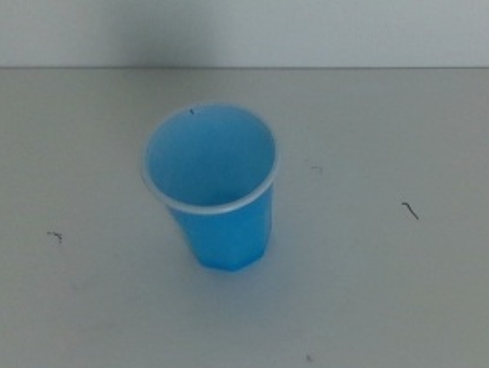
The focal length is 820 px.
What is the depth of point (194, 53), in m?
0.547
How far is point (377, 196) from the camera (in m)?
0.500
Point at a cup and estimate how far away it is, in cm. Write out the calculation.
Position in the image: (210, 151)
Edge pixels: (200, 261), (214, 104)
Apparent size = sqrt((214 - 200)**2 + (261 - 104)**2) = 158 px
Physical size ~ 8.6 cm
Depth = focal length * physical size / apparent size = 820 * 8.6 / 158 = 44.6 cm
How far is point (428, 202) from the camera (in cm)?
49.7
